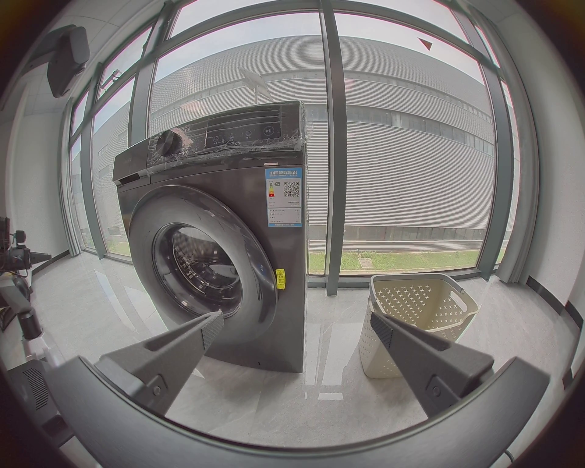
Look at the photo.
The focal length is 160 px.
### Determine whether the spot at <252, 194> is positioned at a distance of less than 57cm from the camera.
yes

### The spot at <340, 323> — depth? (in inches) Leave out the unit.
29.2

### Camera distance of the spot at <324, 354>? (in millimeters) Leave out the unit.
578

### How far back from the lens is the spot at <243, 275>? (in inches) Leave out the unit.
13.8

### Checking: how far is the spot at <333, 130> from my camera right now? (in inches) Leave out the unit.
27.1

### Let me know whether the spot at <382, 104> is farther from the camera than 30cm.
yes

